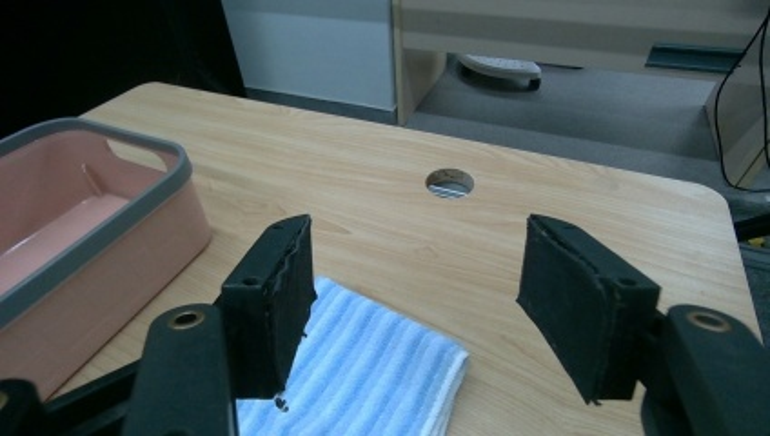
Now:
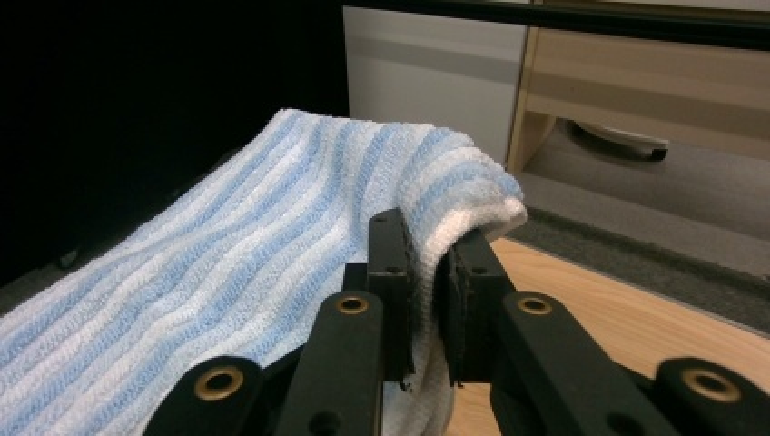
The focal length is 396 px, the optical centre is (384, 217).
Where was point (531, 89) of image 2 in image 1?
[404, 27]
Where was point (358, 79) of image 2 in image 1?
[243, 35]
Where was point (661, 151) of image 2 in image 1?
[536, 81]
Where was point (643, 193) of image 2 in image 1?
[520, 118]
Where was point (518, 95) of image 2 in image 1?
[393, 33]
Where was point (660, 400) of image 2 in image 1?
on the gripper
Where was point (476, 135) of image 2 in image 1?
[364, 79]
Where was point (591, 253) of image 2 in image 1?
hidden
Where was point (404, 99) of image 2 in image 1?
[290, 50]
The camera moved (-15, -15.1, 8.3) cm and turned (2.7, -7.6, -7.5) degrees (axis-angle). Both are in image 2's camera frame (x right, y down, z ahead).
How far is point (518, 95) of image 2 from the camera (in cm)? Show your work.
Match in image 1: (393, 33)
Lens distortion: small
With the camera's turn undone = (393, 33) rotated by (-2.7, 7.6, 7.5) degrees = (468, 59)
Parallax in x = 468 - 518 = -50 px
Pixels from centre = 468 - 384 = 84 px
Depth = (focal length * move right - pixels from centre * move ahead) / parallax = (396 * (-15) - 84 * 8.3) / (-50) = (-5940 - 697.2) / (-50) = -6637.2 / (-50) = 132.7 cm
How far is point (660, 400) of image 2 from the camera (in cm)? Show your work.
Match in image 1: it moves with the camera, so can't triangulate
Depth ~ 5.5 cm
